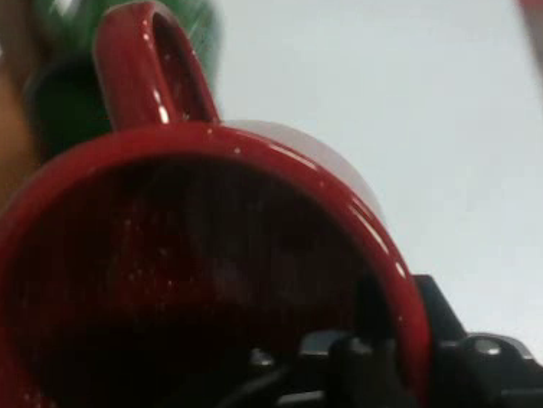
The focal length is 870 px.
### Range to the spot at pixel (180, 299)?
21.7 cm

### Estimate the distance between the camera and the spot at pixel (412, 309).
15.5 cm

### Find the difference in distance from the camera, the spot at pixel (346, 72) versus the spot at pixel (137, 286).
32.8 cm

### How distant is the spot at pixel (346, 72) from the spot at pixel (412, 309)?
39.7 cm

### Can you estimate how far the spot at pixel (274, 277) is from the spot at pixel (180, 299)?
2.4 cm

